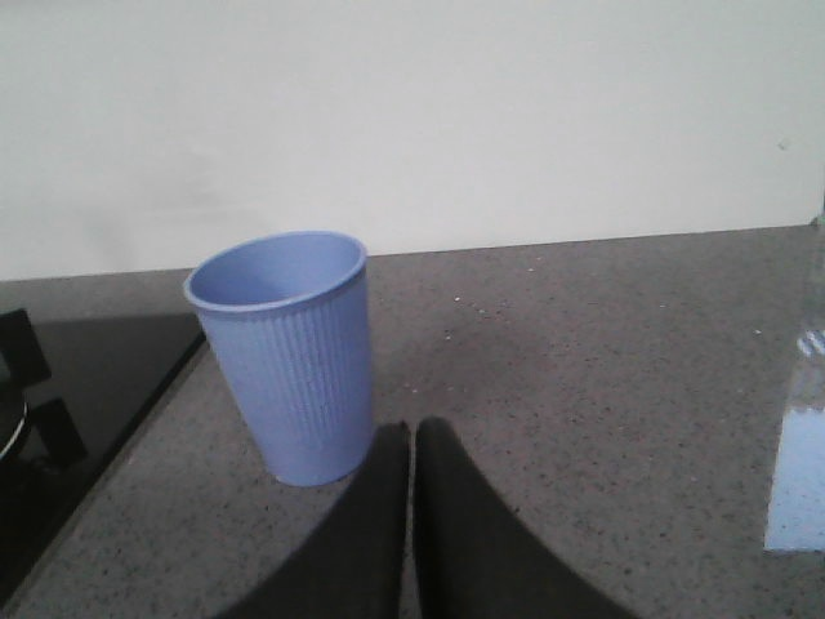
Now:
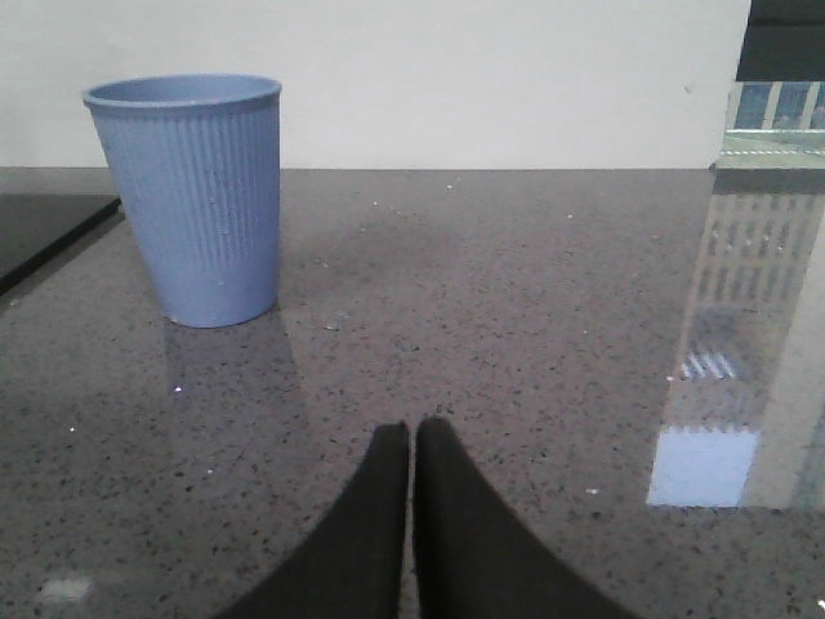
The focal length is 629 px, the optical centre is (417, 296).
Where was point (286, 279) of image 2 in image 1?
[379, 412]
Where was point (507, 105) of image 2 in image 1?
[584, 178]
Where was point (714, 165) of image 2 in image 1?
[816, 220]
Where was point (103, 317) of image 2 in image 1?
[213, 474]
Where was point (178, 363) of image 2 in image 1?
[287, 535]
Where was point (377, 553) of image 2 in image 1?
on the gripper
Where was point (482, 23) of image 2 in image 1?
[553, 103]
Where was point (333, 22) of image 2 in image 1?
[401, 118]
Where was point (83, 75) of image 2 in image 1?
[173, 185]
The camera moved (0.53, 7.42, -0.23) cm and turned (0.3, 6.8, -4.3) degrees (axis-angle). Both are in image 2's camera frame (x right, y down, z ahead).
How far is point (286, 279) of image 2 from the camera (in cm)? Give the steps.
Match in image 1: (379, 412)
Lens distortion: small
Corrected for the turn = (379, 412) rotated by (-0.3, -6.8, 4.3) degrees = (294, 411)
Disparity in y = 411 - 279 = 132 px
Pixels from centre = 411 - 296 = 115 px
Depth = (focal length * move down - pixels from centre * move ahead) / disparity = (629 * 7.42 - 115 * (-0.23)) / 132 = (4667.18 - (-26.45)) / 132 = 4693.63 / 132 = 35.6 cm
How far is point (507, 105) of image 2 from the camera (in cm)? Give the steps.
Match in image 1: (584, 178)
Lens distortion: small
Corrected for the turn = (584, 178) rotated by (-0.3, -6.8, 4.3) degrees = (514, 194)
Disparity in y = 194 - 105 = 89 px
Pixels from centre = 194 - 296 = -102 px
Depth = (focal length * move down - pixels from centre * move ahead) / disparity = (629 * 7.42 - (-102) * (-0.23)) / 89 = (4667.18 - 23.46) / 89 = 4643.72 / 89 = 52.2 cm
